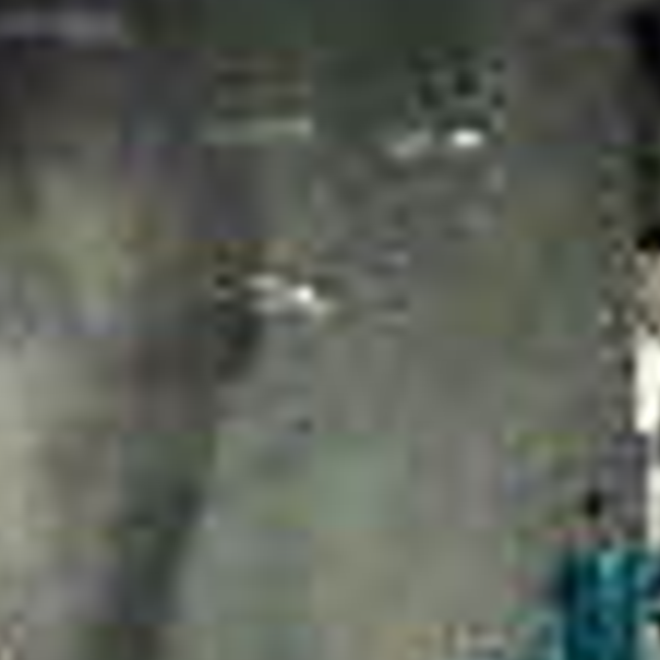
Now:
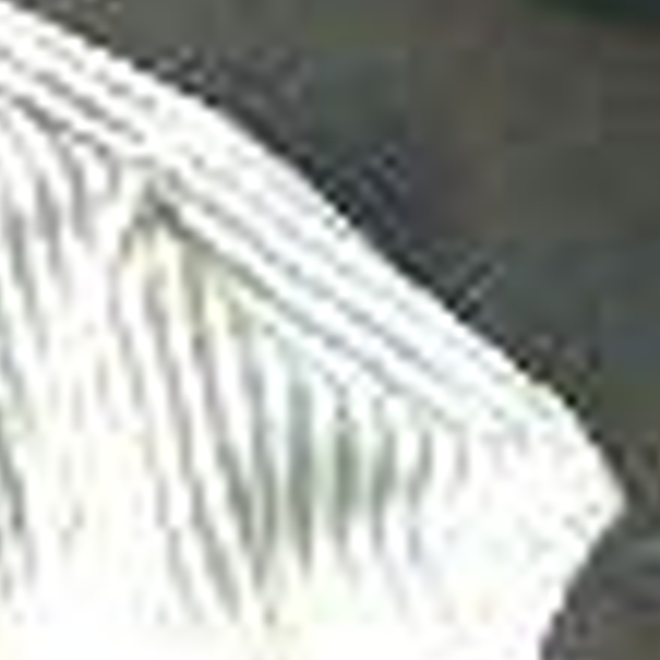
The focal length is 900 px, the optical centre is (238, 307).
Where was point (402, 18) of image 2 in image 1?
out of view
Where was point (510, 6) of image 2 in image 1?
out of view
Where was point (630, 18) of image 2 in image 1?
out of view
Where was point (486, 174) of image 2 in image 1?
out of view
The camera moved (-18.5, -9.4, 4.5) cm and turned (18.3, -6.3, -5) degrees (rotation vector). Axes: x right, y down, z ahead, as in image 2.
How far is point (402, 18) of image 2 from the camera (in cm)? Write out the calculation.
In image 1: out of view, so can't triangulate
Depth: about 36.1 cm
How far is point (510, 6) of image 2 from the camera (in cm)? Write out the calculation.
In image 1: out of view, so can't triangulate
Depth: about 36.9 cm
